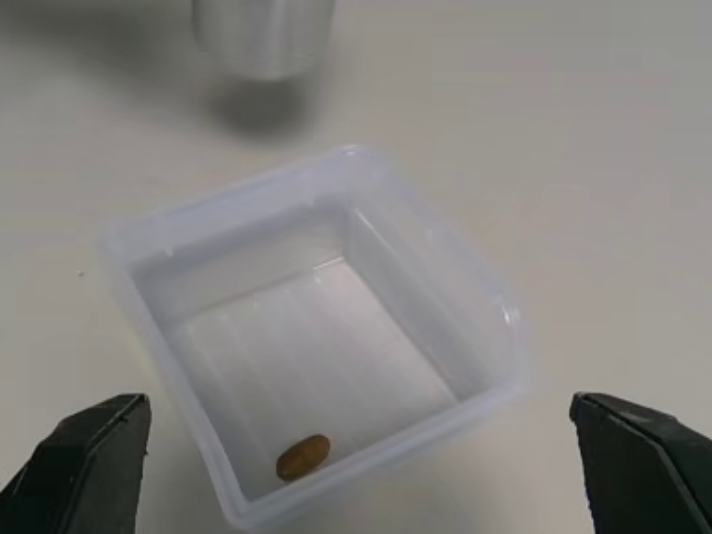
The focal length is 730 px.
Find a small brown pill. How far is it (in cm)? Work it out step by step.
Pixel: (306, 453)
Edge pixels: (277, 475), (329, 440)
Size in pixels = sqrt((329 - 277)**2 + (475 - 440)**2) = 63 px
True size ~ 2.0 cm
Depth = focal length * true size / size in pixels = 730 * 2.0 / 63 = 23.2 cm
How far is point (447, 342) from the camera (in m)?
0.264
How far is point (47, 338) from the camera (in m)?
0.278
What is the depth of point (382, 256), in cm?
28.7
